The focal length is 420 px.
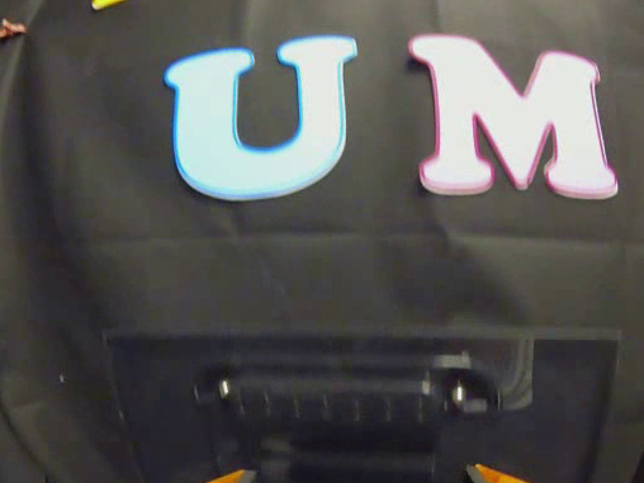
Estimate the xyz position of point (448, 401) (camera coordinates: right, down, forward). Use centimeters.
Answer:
(8.0, 11.6, 23.8)

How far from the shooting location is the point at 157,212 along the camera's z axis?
0.65m

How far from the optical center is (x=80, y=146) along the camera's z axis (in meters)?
0.68

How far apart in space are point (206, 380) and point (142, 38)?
30.14 inches

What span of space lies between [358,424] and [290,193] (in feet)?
1.48

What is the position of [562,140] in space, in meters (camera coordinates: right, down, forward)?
(0.384, -0.209, 0.586)

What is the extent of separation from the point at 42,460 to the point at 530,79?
1318mm

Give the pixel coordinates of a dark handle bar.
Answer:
(346, 391)

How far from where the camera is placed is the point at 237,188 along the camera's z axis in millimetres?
642

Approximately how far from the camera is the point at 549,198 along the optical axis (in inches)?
23.05

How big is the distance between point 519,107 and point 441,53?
0.535 feet

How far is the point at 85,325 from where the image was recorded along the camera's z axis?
67.1 cm

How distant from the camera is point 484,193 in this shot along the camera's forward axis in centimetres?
59.9

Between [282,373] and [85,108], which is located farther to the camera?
[85,108]

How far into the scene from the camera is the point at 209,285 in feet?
2.10

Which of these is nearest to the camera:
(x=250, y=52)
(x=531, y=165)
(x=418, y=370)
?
(x=418, y=370)

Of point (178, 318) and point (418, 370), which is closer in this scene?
point (418, 370)

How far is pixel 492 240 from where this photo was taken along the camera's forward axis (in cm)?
59.4
